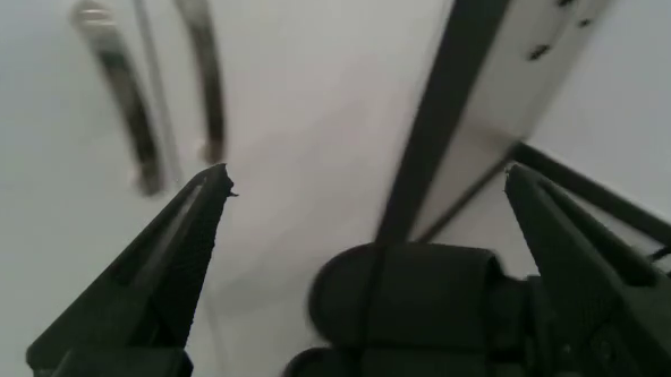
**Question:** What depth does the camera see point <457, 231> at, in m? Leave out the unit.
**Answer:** 0.893

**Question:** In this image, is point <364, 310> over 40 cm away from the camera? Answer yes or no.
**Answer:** No.

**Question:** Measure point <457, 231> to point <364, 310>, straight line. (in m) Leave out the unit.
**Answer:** 0.676

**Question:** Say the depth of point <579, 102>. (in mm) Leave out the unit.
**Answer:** 855

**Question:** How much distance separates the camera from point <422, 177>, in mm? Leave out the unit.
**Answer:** 504

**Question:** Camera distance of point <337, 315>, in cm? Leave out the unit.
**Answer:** 28.3

